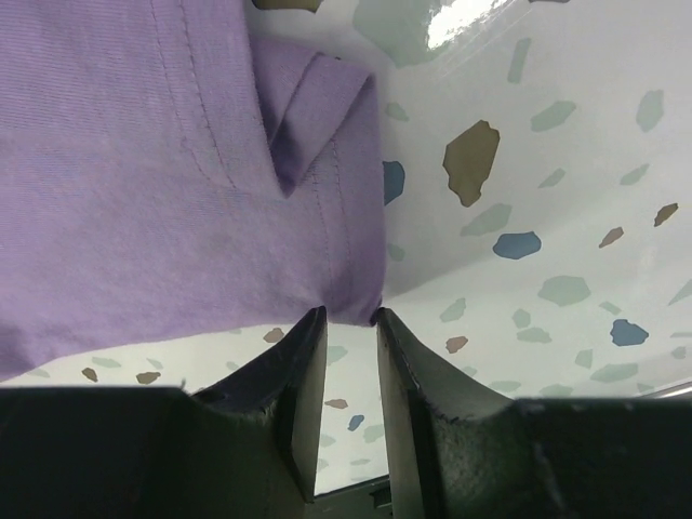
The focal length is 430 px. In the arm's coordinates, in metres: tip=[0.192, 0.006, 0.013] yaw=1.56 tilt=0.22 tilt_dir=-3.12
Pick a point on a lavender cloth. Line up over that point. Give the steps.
Lavender cloth: pixel (190, 167)
Going straight down, the gripper lands at: (350, 306)
Error right in the picture: about -0.040 m
Error up in the picture: about 0.061 m
Picture right, in the arm's axes = (cos(yaw), sin(yaw)) = (cos(1.56), sin(1.56)) = (0.011, 1.000)
Picture up, in the arm's axes = (-sin(yaw), cos(yaw)) = (-1.000, 0.011)
Move = error right * picture right + error up * picture up = -0.040 * (0.011, 1.000) + 0.061 * (-1.000, 0.011) = (-0.061, -0.039) m
New position = tip + move = (0.192, 0.006) + (-0.061, -0.039) = (0.131, -0.033) m
Length of the move = sqrt((-0.061)^2 + (-0.039)^2) = 0.072 m
Already lined up (within 0.02 m)? 0.072 >= 0.02, so no
